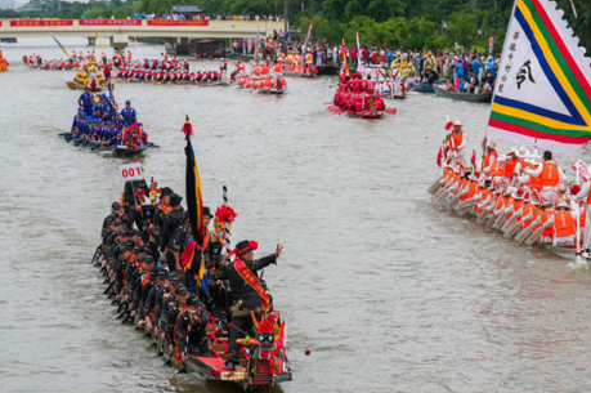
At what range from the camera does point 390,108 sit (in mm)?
49907

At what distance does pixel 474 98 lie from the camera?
5176cm

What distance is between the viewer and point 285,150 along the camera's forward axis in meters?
39.1

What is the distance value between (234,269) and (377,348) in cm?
330

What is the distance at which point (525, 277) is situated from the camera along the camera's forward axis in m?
20.2

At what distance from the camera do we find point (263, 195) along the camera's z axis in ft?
98.7

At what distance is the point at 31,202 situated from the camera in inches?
1162

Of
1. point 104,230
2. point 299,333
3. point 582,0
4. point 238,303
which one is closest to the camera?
point 238,303

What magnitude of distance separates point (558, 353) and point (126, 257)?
25.5 feet

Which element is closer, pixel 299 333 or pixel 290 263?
pixel 299 333

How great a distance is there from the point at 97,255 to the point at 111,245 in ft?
6.01

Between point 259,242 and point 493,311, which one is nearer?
point 493,311

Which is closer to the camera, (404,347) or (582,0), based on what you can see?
(404,347)

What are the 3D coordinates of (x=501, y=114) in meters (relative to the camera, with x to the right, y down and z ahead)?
(4.64, -1.86, 23.03)

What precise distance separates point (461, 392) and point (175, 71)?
6066cm

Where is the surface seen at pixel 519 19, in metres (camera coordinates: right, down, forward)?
(4.94, -3.89, 22.56)

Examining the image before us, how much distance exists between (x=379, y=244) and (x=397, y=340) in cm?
682

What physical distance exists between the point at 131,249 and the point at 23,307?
249 cm

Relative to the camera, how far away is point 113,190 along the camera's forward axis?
31.1 meters

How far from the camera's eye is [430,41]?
71508mm

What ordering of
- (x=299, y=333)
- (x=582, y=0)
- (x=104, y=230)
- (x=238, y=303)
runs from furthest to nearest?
(x=582, y=0) → (x=104, y=230) → (x=299, y=333) → (x=238, y=303)

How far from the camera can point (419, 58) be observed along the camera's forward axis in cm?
6312

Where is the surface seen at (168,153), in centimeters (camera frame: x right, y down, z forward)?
(-468, -156, 3785)
